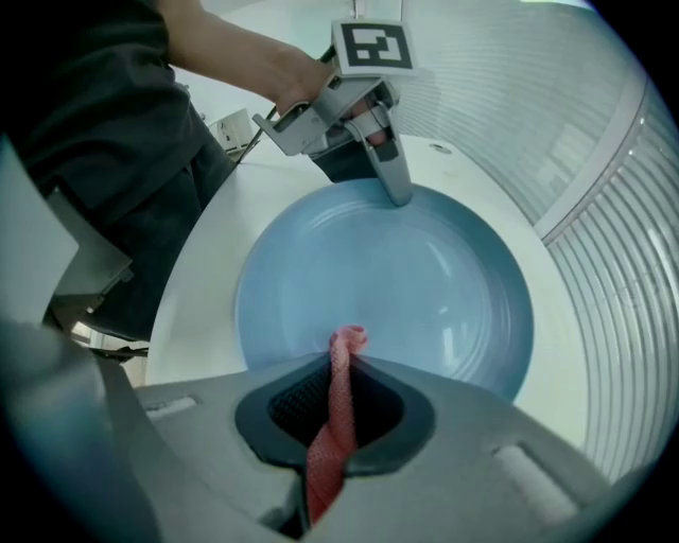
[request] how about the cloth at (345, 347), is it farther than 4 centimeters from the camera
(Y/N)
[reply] Y
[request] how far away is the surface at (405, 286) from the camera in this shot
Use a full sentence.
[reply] The estimated depth of the surface at (405, 286) from the camera is 13.5 centimeters.
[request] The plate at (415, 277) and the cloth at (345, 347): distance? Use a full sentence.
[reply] A string stretched from the plate at (415, 277) to the cloth at (345, 347) would measure 8.8 centimeters.
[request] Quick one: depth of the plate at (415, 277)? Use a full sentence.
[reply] In this image, the depth of the plate at (415, 277) is roughly 13.9 centimeters.
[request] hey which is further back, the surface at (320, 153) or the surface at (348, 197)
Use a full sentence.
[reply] Of the two, the surface at (320, 153) and the surface at (348, 197), the farther is the surface at (348, 197).
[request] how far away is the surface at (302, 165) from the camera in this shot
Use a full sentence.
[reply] The camera sees the surface at (302, 165) at a depth of 25.0 centimeters.
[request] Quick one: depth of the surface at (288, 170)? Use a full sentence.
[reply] The photo places the surface at (288, 170) at a depth of 24.5 centimeters.
